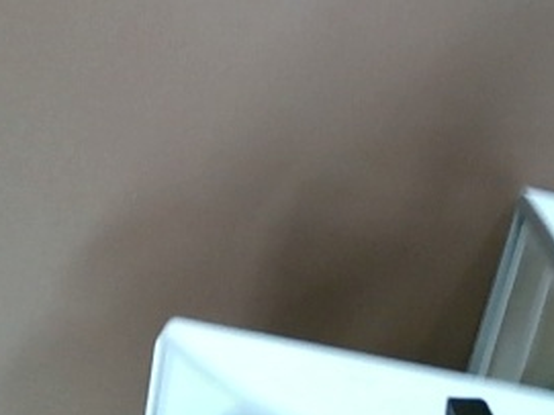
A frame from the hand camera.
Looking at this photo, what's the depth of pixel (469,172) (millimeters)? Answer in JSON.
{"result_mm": 482}
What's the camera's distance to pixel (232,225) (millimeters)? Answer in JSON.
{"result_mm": 506}
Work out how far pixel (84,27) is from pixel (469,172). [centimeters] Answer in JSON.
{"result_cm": 24.9}
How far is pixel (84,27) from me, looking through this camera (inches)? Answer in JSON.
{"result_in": 18.4}
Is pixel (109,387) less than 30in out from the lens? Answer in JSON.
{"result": true}
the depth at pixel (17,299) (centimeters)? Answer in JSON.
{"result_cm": 53.6}
